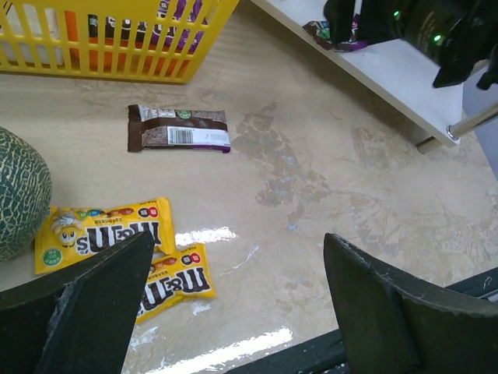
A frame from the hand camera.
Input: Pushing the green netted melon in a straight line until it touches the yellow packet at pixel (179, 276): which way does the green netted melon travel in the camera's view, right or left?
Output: Right
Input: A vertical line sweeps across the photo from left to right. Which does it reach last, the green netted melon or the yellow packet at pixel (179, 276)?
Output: The yellow packet
